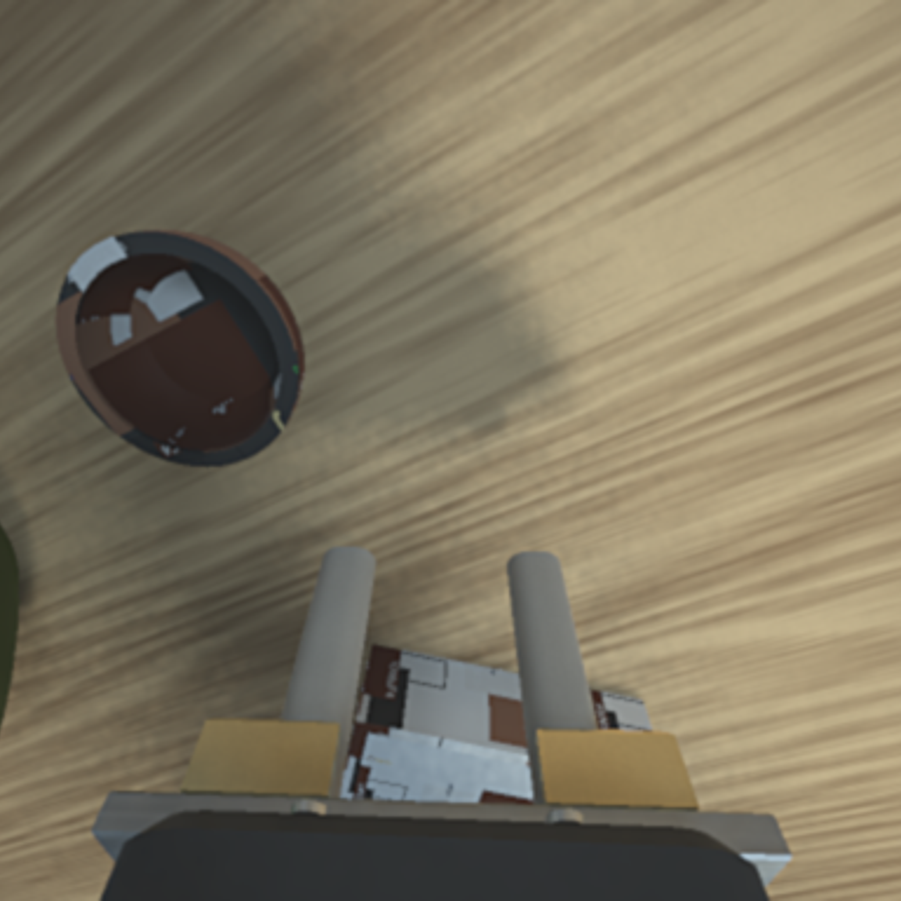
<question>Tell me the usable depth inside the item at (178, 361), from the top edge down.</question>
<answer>0.02 m</answer>
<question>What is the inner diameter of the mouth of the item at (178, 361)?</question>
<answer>0.05 m</answer>
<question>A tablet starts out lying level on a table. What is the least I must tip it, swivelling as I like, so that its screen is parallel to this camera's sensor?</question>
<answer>28°</answer>
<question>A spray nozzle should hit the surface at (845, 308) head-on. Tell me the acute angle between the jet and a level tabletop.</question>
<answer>90°</answer>
